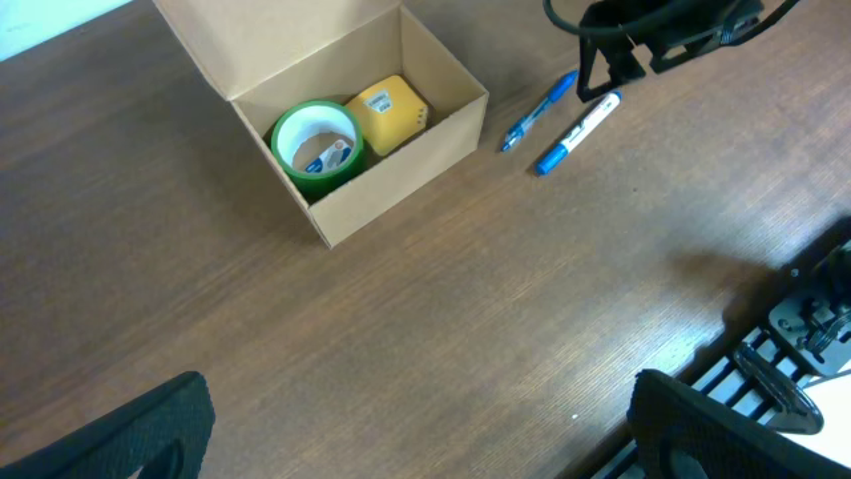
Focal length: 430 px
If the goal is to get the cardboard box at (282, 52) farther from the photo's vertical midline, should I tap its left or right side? Right.
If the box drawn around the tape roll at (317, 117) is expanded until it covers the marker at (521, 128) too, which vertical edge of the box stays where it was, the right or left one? Left.
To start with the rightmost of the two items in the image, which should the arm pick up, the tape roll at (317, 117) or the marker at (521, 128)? The marker.
